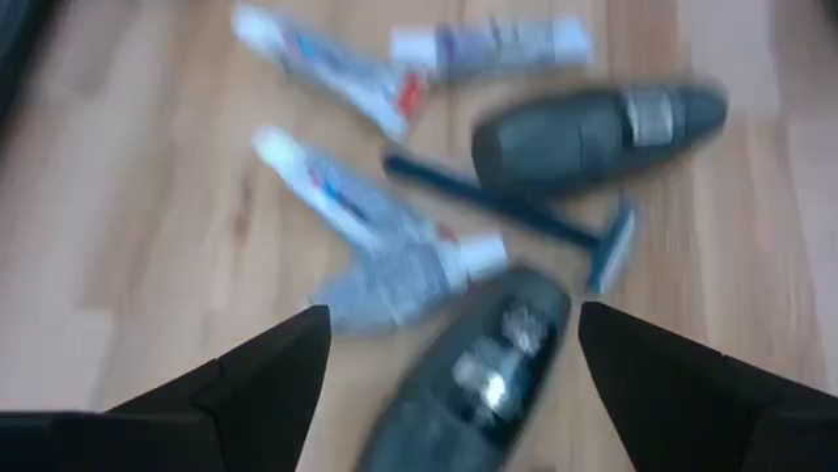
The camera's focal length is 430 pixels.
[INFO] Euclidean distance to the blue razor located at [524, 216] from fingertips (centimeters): 9
